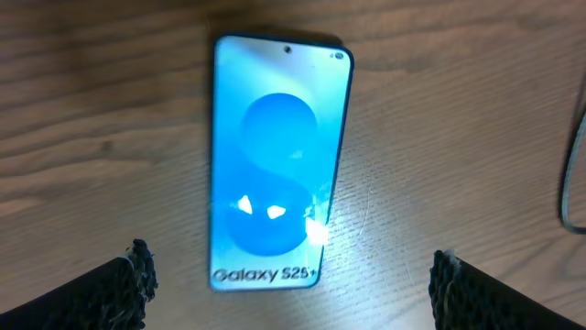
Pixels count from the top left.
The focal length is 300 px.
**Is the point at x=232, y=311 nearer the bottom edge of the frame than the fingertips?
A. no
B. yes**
B

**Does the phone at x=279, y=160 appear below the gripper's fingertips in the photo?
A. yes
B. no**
B

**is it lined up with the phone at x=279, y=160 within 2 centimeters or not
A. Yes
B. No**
A

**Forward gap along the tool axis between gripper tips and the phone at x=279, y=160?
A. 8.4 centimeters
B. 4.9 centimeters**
A

